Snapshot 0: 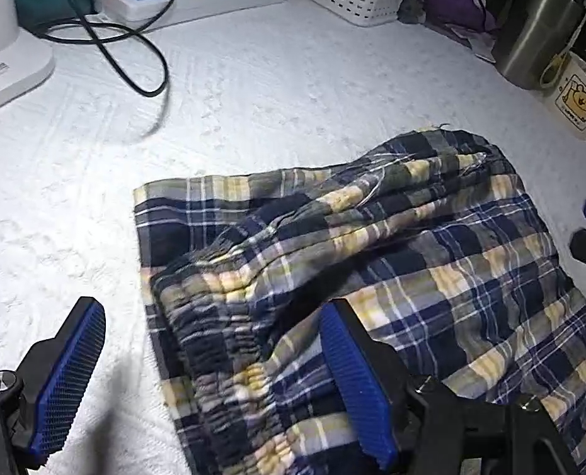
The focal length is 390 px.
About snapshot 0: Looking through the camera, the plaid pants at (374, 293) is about 130 mm away.
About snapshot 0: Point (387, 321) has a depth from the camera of 126 mm.
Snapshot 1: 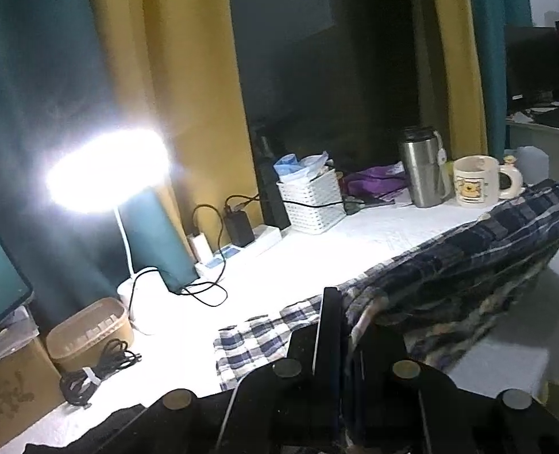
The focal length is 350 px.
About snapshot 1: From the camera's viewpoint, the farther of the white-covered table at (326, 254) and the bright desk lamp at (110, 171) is the white-covered table.
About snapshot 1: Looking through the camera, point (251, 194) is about 738 mm away.
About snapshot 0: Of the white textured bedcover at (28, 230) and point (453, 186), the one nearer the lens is the white textured bedcover at (28, 230).
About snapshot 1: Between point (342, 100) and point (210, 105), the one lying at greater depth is point (342, 100).
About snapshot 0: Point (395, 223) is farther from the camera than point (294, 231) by 23 mm.
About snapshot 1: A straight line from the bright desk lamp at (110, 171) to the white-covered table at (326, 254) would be 401 mm long.
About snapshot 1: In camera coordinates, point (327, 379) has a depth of 82 mm.
